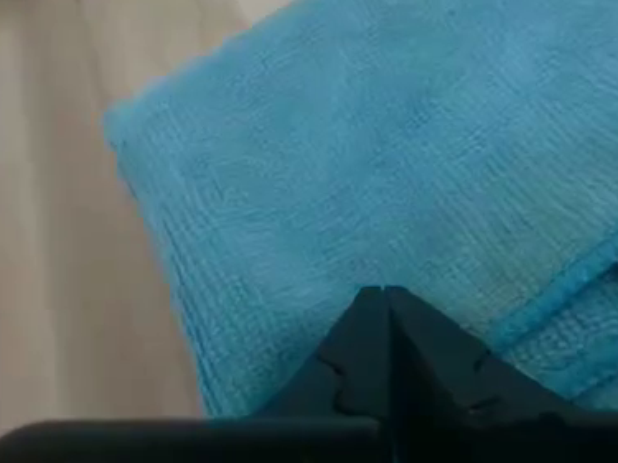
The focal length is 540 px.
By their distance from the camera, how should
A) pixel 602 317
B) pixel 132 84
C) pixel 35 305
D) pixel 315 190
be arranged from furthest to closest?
pixel 132 84 → pixel 35 305 → pixel 315 190 → pixel 602 317

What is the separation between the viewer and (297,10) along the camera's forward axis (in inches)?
6.03

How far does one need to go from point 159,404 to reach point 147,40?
5.10 inches

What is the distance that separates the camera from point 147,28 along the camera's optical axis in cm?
19.6

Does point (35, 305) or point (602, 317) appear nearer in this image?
point (602, 317)

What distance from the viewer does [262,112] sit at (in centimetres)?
14.0

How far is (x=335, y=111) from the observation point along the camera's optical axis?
135 millimetres

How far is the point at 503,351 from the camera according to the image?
0.331 feet

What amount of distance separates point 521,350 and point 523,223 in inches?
1.02

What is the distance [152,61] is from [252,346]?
0.388ft

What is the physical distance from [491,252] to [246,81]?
8.0cm

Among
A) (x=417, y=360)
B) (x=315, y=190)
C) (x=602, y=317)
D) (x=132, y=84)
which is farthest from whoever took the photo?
(x=132, y=84)

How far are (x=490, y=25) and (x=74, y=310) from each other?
13.3cm

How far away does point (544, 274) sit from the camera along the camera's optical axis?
10.3 centimetres

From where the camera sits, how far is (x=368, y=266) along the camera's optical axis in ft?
0.381

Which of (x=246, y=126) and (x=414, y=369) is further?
(x=246, y=126)

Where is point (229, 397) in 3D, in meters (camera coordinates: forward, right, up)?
(0.112, -0.016, -0.034)

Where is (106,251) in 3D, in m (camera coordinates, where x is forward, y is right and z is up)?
(0.153, -0.057, -0.005)

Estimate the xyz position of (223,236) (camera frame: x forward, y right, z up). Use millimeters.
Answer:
(127, -20, -1)

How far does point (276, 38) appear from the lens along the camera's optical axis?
150mm

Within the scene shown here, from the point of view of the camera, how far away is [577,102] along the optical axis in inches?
4.63

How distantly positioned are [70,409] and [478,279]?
0.333 ft

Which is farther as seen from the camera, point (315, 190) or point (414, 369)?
point (315, 190)
